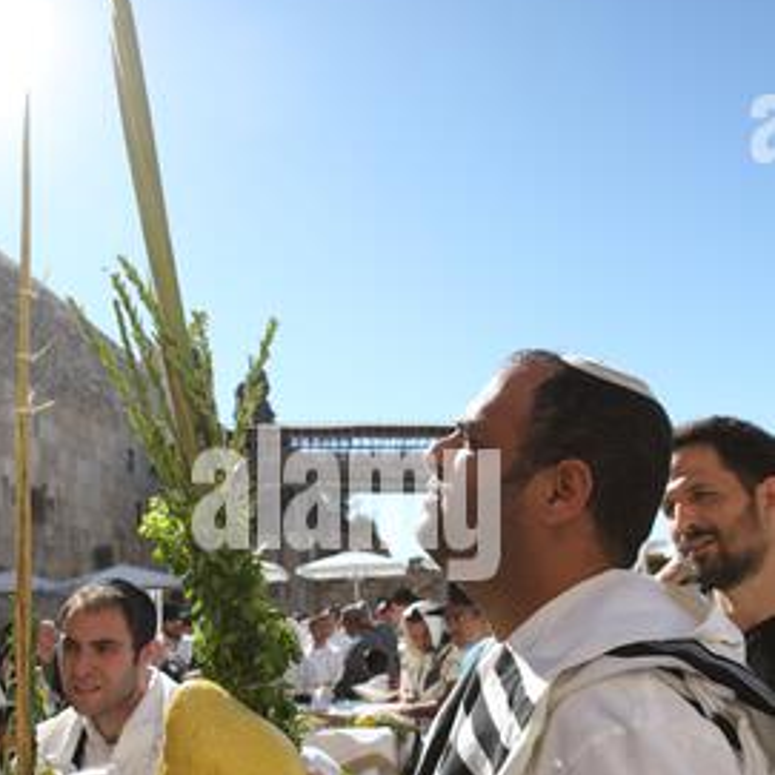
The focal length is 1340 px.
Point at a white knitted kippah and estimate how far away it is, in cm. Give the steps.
Pixel: (607, 373)
Edge pixels: (561, 356), (653, 393)
Size in pixels = √((653 − 561)² + (393 − 356)²) = 99 px
Actual size ≈ 10.8 cm
Distance = focal length × actual size / size in pixels = 1340 × 10.8 / 99 = 146.2 cm
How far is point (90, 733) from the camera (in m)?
2.228
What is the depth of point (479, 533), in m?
1.479
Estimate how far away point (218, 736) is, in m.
1.240
